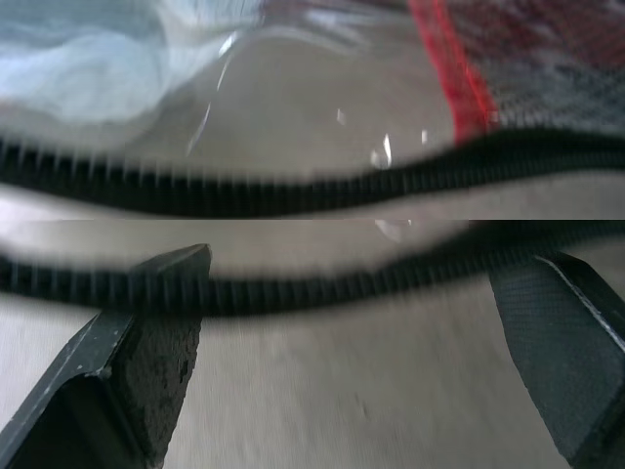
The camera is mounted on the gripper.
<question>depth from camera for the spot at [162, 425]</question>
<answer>I'd say 70 mm.</answer>
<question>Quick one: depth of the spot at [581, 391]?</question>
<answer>Somewhere near 64 mm.</answer>
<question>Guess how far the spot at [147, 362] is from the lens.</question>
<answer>It's roughly 66 mm from the lens.</answer>
